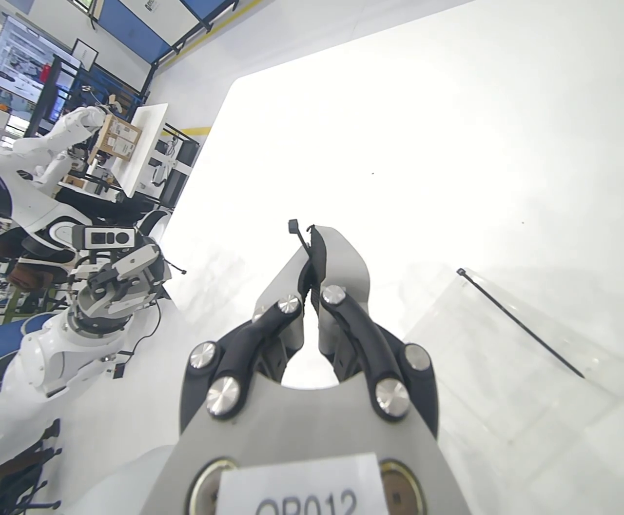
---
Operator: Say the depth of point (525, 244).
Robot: ~0.181 m
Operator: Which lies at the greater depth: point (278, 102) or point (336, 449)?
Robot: point (278, 102)
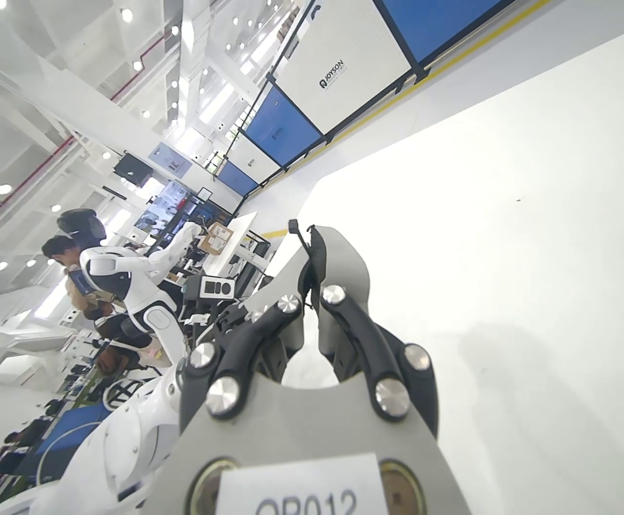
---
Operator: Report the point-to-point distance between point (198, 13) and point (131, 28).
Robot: ~1.264 m
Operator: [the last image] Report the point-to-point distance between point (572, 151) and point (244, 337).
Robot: ~0.347 m
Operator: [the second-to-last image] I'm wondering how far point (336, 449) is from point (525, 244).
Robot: ~0.218 m
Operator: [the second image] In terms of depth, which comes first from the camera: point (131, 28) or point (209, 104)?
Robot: point (131, 28)
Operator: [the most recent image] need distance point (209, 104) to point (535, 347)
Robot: ~6.612 m
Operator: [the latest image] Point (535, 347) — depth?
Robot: ~0.171 m
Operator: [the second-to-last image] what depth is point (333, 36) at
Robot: ~1.436 m
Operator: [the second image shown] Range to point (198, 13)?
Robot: ~4.271 m
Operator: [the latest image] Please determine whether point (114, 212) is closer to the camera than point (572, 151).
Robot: no
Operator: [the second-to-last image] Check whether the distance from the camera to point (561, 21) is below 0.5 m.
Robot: yes
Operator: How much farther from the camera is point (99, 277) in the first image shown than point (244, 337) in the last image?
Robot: 0.178 m
